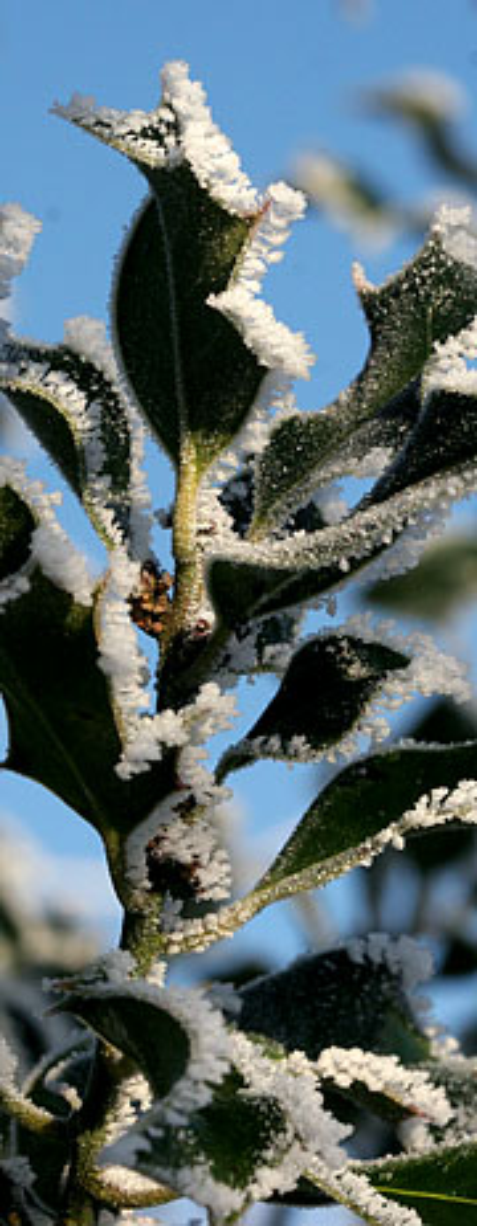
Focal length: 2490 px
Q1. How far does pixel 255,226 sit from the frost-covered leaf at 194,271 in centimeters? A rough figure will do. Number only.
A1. 1

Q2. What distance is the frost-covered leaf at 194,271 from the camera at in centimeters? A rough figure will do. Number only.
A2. 33

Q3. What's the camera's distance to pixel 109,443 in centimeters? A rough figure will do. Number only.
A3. 35

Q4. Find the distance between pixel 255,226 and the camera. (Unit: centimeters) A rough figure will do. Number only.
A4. 33

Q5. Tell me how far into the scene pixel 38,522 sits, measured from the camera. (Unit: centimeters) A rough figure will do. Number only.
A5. 31

